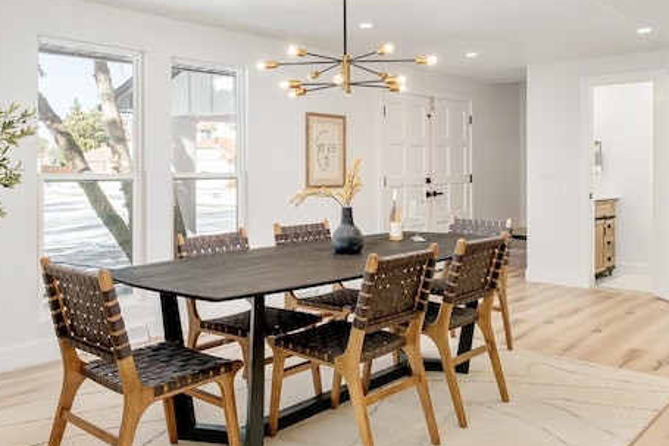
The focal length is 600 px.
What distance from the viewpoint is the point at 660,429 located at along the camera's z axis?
295 cm

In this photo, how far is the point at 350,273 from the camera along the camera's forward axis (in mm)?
2663

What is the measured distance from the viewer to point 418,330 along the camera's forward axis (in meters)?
2.66

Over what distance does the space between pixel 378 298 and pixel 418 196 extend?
4789mm

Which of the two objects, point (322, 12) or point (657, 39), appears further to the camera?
point (657, 39)

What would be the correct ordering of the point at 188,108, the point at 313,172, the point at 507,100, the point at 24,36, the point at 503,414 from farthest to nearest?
the point at 507,100, the point at 313,172, the point at 188,108, the point at 24,36, the point at 503,414

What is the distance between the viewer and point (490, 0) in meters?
3.99

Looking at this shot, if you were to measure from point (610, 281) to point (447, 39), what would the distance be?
3420mm

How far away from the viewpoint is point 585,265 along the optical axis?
21.0 feet

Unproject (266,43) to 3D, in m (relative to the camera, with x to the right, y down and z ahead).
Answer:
(-0.60, -1.59, 5.17)

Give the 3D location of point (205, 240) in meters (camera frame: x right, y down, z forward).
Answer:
(-0.72, 0.10, 3.31)

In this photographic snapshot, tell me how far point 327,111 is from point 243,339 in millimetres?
3395

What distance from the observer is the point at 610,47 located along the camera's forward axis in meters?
5.68

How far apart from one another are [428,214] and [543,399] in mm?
4114

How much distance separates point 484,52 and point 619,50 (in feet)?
4.23

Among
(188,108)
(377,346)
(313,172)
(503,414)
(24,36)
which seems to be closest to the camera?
(377,346)

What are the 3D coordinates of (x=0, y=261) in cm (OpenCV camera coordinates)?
(-209, 24, 366)

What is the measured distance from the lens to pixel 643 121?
23.2 ft

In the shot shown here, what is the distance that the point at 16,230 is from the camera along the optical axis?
3.72 meters

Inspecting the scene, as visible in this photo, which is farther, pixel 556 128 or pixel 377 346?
pixel 556 128

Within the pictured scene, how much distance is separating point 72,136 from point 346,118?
2774 mm

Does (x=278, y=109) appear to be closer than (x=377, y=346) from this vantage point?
No

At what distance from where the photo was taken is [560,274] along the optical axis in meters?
6.59
